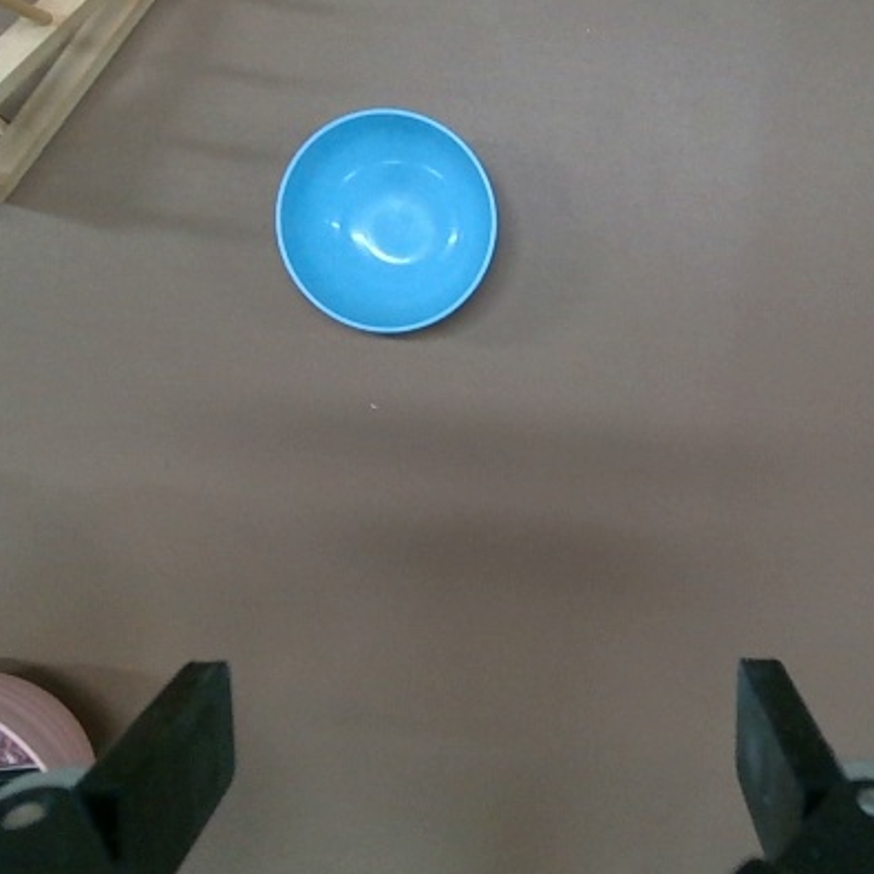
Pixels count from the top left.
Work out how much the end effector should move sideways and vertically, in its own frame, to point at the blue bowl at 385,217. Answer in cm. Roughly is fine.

It's 9 centimetres left and 12 centimetres up.

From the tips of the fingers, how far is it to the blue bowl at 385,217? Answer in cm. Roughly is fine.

It measures 43 centimetres.

